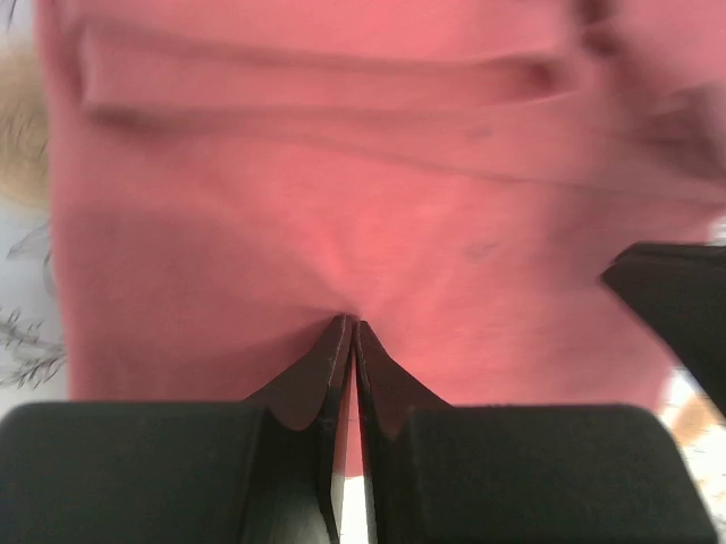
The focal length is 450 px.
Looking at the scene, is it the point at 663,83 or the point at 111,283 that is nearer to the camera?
the point at 111,283

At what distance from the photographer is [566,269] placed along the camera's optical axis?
7.01 inches

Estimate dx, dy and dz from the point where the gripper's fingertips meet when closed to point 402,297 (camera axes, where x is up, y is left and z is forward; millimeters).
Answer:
(11, -18, 4)

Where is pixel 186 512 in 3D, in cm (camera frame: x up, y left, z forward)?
(-1.7, 1.2, 3.1)

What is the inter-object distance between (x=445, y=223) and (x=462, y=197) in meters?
0.010

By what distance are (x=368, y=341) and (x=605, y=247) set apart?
12.0 centimetres

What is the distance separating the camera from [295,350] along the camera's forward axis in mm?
144

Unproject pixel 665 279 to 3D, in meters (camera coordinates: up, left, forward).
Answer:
(-0.001, -0.090, 0.127)

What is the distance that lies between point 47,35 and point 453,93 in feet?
0.347

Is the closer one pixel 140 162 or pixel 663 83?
pixel 140 162

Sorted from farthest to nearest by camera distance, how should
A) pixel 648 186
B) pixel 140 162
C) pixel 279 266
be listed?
pixel 648 186, pixel 279 266, pixel 140 162

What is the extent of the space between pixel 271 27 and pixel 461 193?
0.077m

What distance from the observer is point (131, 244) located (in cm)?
11.6

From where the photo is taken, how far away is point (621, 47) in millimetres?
145

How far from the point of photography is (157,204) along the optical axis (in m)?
0.116

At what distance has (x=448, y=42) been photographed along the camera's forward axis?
126mm

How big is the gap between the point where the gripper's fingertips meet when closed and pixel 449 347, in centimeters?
4.2

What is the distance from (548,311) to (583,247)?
2.9 centimetres

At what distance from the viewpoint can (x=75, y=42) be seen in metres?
0.100

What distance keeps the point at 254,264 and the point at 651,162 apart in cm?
15.0

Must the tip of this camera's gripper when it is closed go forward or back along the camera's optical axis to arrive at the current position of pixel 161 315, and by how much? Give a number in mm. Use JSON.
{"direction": "back", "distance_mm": 24}

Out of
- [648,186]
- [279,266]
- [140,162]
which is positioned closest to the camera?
[140,162]

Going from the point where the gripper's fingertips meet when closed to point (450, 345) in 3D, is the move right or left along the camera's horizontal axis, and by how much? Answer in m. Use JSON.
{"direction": "right", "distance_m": 0.038}

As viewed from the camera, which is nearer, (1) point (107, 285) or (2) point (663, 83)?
(1) point (107, 285)

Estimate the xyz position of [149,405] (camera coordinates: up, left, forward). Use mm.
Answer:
(-10, 16, 34)

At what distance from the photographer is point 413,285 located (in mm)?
154

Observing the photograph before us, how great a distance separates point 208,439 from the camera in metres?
0.034
